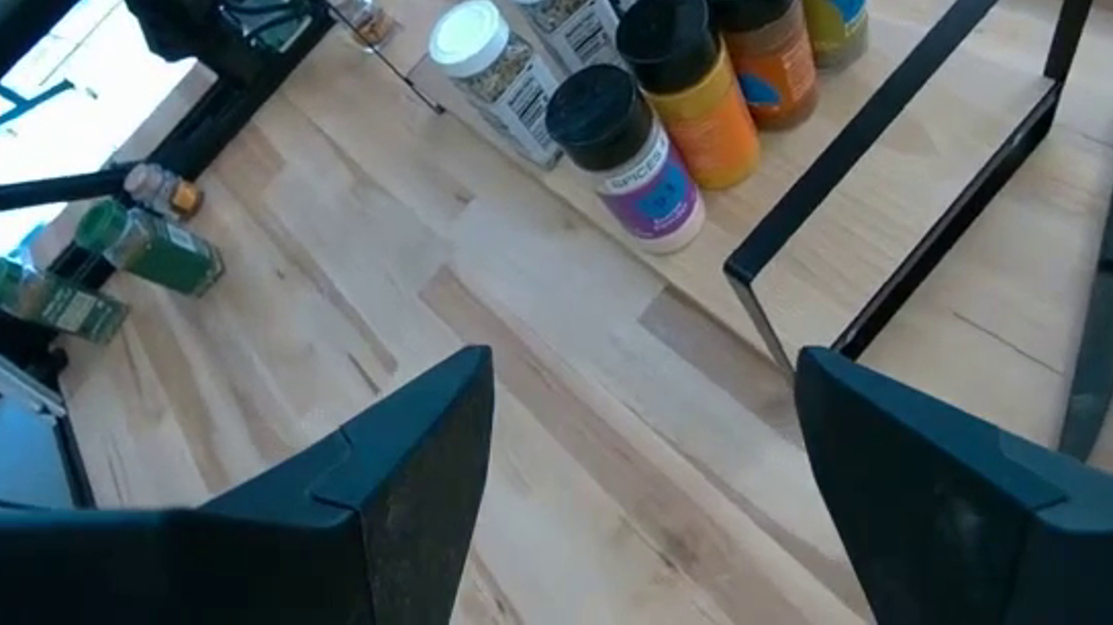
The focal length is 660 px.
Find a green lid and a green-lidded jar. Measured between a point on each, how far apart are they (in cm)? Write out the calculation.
Green lid: pixel (105, 223), depth ≈ 53.4 cm
Green-lidded jar: pixel (146, 246), depth ≈ 55.1 cm
Gap across the image ≈ 2.9 cm
Depth gap = 55.1 − 53.4 = 1.7 cm
Straight-line distance = √(gap across the image² + depth gap²) = √(2.9² + 1.7²) = 3.4 cm
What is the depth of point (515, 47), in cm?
36.9
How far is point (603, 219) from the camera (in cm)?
40.3
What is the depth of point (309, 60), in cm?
71.5
